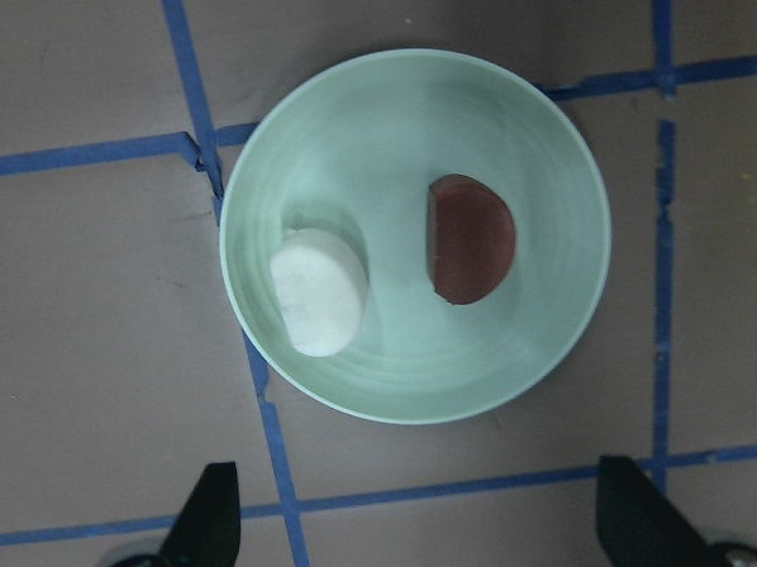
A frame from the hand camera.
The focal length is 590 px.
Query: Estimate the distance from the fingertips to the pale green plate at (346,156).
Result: Around 7.2in, I'd say.
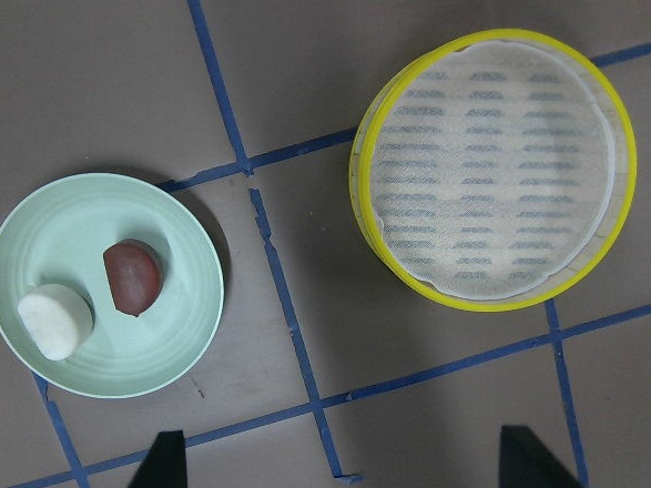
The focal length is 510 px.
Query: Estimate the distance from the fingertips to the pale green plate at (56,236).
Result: Around 14.9in, I'd say.
